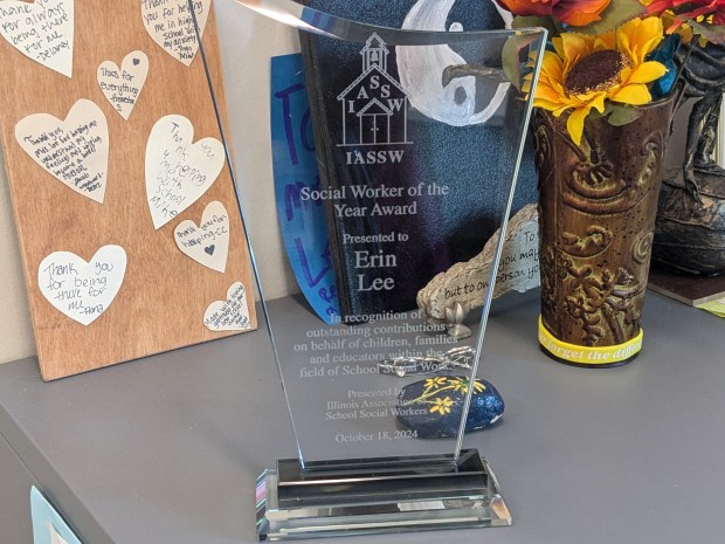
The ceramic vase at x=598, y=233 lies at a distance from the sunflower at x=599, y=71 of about 4.4 inches.
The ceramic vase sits 38.5 inches from the camera.
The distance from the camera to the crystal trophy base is 34.0 inches.
